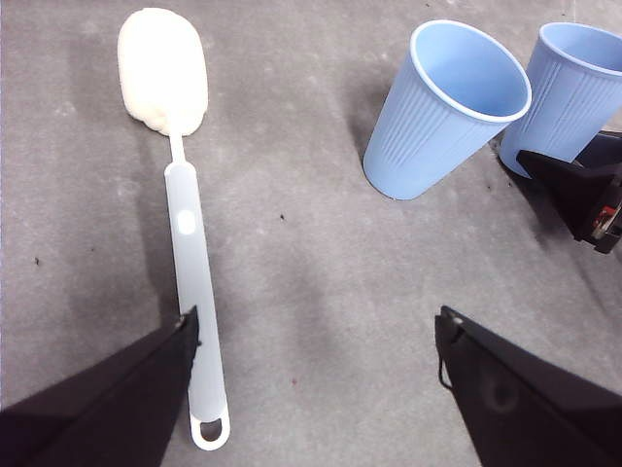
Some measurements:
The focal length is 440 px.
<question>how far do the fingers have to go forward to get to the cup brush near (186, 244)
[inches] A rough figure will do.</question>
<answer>5 inches</answer>
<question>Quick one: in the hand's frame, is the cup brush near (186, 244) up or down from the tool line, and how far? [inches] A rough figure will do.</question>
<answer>1 inch down</answer>
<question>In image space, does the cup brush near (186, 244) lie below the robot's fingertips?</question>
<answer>No</answer>
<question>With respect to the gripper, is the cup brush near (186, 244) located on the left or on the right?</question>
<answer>Left</answer>
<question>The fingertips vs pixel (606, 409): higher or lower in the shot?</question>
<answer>Higher</answer>
